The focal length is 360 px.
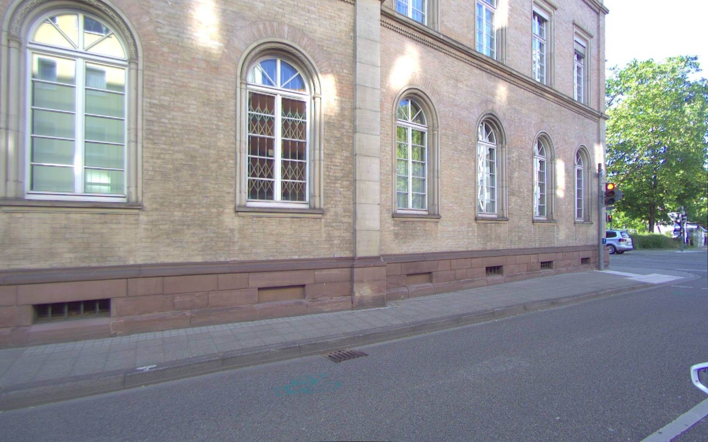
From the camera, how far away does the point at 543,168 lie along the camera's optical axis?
40.9 feet

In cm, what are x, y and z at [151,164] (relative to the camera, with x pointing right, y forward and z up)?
(-306, 540, 85)

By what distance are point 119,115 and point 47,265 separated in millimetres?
2219

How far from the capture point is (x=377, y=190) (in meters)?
7.68

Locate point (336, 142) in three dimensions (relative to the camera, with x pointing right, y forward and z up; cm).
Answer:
(-38, 679, 146)

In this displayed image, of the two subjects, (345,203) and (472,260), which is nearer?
(345,203)

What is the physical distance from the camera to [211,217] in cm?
579

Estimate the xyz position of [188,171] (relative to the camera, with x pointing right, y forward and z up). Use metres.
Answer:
(-2.61, 5.62, 0.78)

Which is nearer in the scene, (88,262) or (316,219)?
(88,262)

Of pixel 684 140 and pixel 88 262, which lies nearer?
pixel 88 262

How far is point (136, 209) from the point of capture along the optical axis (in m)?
5.30

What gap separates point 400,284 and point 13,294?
627 centimetres

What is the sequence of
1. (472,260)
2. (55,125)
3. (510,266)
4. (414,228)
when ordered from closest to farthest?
(55,125) → (414,228) → (472,260) → (510,266)

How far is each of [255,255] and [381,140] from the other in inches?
138

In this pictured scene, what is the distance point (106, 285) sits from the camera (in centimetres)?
507

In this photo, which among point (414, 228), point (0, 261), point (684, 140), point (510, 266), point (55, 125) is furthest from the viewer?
point (684, 140)

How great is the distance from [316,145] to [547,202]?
9.25 m

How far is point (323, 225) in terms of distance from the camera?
6.69 m

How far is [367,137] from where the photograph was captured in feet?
23.1

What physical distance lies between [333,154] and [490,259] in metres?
5.71

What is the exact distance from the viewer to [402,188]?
8625 mm

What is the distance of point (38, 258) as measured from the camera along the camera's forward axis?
478cm

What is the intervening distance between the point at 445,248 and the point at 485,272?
1884mm
